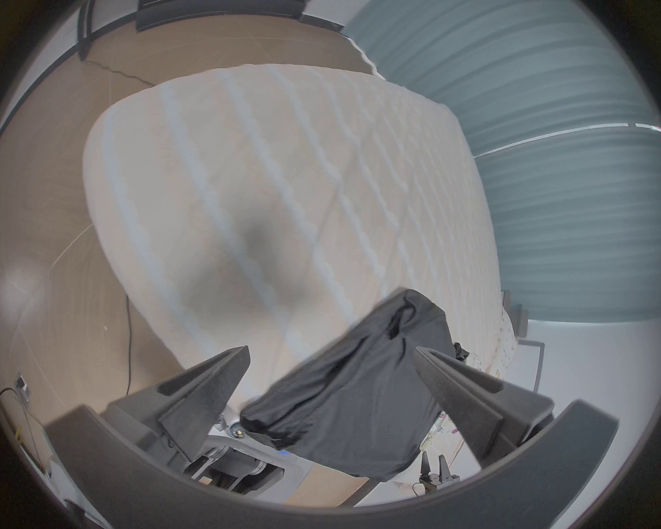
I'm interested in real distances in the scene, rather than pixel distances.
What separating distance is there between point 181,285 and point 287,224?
0.398 ft

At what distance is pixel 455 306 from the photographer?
1.443 feet

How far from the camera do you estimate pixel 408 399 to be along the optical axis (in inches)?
12.38

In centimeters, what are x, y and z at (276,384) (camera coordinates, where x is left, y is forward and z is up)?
(5.9, 17.5, -13.7)

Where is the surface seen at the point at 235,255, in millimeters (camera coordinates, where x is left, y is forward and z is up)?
(90, 160, 9)

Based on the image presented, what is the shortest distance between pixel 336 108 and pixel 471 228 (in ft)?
2.08

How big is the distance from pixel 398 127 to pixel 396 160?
0.11m

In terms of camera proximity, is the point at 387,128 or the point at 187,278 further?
the point at 387,128

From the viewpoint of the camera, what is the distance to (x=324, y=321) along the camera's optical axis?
21.1 centimetres

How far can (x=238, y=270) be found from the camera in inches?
6.35

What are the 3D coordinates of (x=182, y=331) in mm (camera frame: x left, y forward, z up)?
(136, 131, -62)

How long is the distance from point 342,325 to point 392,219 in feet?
0.62

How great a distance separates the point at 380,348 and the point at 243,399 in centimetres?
20.5

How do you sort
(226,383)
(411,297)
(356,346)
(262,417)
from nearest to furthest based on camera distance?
(226,383) < (262,417) < (356,346) < (411,297)

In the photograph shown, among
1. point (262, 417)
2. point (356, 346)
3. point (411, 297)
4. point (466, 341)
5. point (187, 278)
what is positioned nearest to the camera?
point (187, 278)

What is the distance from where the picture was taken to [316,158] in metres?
0.21

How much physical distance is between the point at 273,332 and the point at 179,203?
0.16m

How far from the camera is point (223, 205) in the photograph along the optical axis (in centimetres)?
15.3

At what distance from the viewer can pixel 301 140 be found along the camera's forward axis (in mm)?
198

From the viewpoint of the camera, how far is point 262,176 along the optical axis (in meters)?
0.17

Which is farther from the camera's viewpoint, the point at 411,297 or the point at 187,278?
the point at 411,297

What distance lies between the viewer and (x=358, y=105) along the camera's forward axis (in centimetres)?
26.0

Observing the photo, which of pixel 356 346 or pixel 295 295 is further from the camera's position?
pixel 356 346
